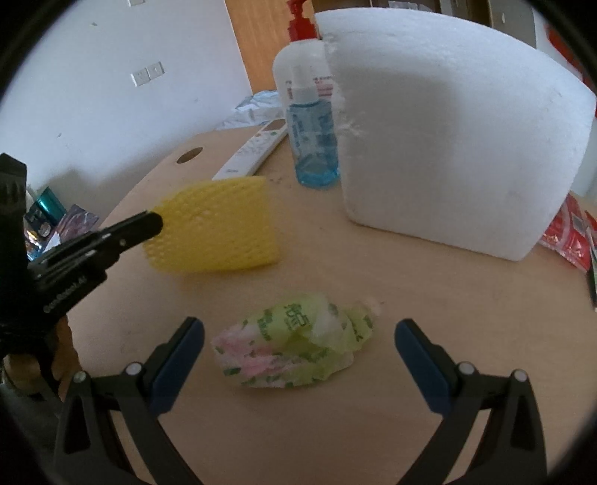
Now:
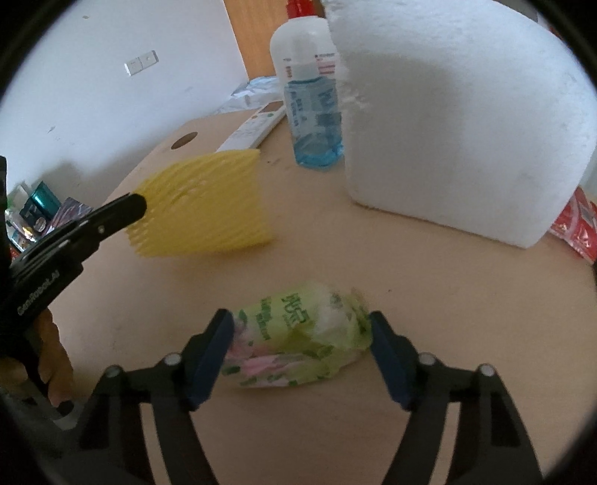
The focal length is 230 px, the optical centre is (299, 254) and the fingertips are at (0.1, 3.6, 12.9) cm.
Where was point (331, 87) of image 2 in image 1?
[330, 111]
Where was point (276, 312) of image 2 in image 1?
[278, 316]
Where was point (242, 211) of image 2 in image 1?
[249, 228]
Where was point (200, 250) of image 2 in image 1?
[211, 264]
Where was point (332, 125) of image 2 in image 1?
[331, 146]
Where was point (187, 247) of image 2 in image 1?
[199, 261]
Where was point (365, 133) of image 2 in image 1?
[360, 157]
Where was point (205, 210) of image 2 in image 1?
[214, 226]
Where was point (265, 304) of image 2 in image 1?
[270, 312]
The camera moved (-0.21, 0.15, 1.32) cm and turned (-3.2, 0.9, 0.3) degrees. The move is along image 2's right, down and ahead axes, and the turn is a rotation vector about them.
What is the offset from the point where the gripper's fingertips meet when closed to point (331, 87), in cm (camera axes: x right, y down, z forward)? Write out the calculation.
In image 1: (330, 111)
Lens distortion: too large to triangulate
Depth by eye ≈ 15.0 cm
Right of the camera ≈ 2.7 cm
Down from the camera ≈ -13.6 cm
From the fingertips = (right, down, depth) − fingertips = (2.7, -13.6, 15.0) − (0.1, 3.6, 12.9) = (2.6, -17.2, 2.1) cm
Between the fingers? no
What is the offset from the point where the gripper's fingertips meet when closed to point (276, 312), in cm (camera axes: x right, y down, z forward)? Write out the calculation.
In image 1: (278, 316)
Lens distortion: small
Without the rotation = (278, 316) rotated by (3.2, -0.9, -0.3) degrees = (275, 303)
Disparity in y = 303 − 312 = -9 px, too small to triangulate
Depth by eye ≈ 10.6 cm
Right of the camera = (x − centre x) × depth ÷ focal length = (276 − 299) × 10.6 ÷ 230 = -1.1 cm
Down from the camera = (y − centre y) × depth ÷ focal length = (312 − 254) × 10.6 ÷ 230 = 2.7 cm
From the fingertips = (right, down, depth) − fingertips = (-1.1, 2.7, 10.6) − (0.1, 3.6, 12.9) = (-1.2, -0.9, -2.3) cm
Between the fingers? maybe
